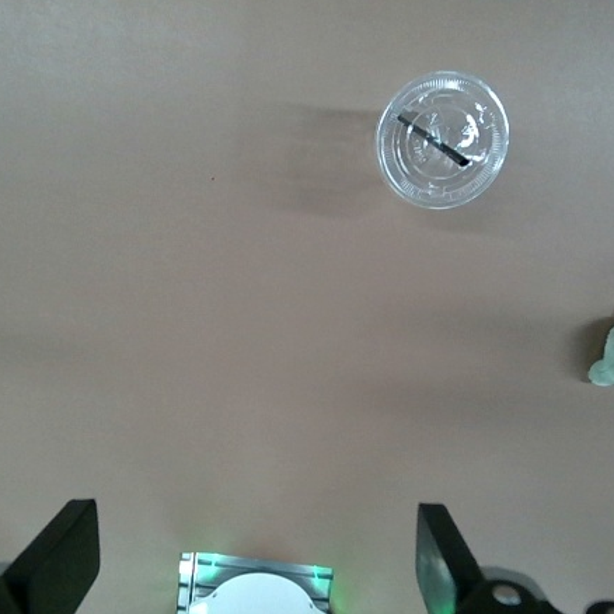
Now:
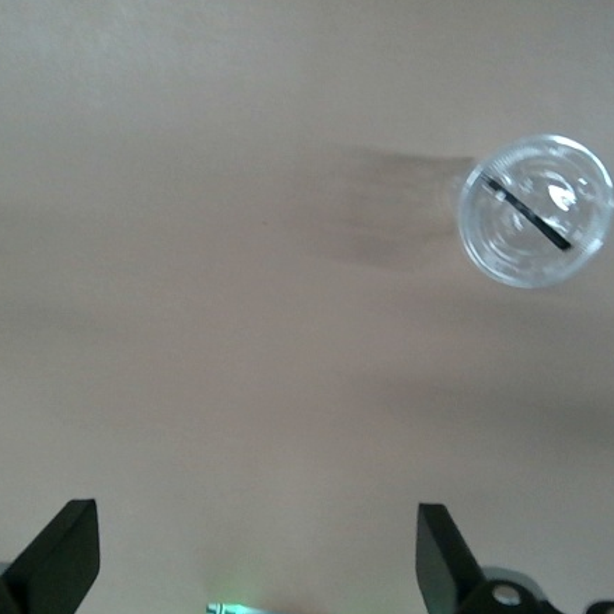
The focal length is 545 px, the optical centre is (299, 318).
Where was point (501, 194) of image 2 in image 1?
[409, 127]
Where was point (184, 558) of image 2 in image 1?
[156, 509]
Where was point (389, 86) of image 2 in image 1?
[318, 46]
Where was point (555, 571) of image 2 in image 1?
[503, 498]
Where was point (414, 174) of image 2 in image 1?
[346, 127]
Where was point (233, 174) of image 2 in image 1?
[181, 134]
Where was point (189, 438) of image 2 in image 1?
[154, 389]
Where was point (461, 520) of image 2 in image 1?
[413, 454]
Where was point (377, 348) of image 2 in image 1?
[324, 292]
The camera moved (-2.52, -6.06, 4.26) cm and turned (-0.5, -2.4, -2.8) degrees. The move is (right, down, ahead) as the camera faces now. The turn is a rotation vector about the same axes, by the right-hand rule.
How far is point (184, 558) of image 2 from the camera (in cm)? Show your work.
Match in image 1: (156, 509)
Lens distortion: small
Corrected for the turn = (156, 509) rotated by (0.5, 2.4, 2.8) degrees = (172, 495)
Parallax in y = 495 - 558 = -63 px
Pixels from centre = 495 - 318 = 177 px
Depth = (focal length * move down - pixels from centre * move ahead) / parallax = (545 * (-6.06) - 177 * 4.26) / (-63) = (-3302.7 - 754.02) / (-63) = -4056.72 / (-63) = 64.4 cm
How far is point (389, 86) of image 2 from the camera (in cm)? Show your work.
Match in image 1: (318, 46)
Lens distortion: small
Corrected for the turn = (318, 46) rotated by (0.5, 2.4, 2.8) degrees = (355, 41)
Parallax in y = 41 - 86 = -45 px
Pixels from centre = 41 - 318 = -277 px
Depth = (focal length * move down - pixels from centre * move ahead) / parallax = (545 * (-6.06) - (-277) * 4.26) / (-45) = (-3302.7 - (-1180.02)) / (-45) = -2122.68 / (-45) = 47.2 cm
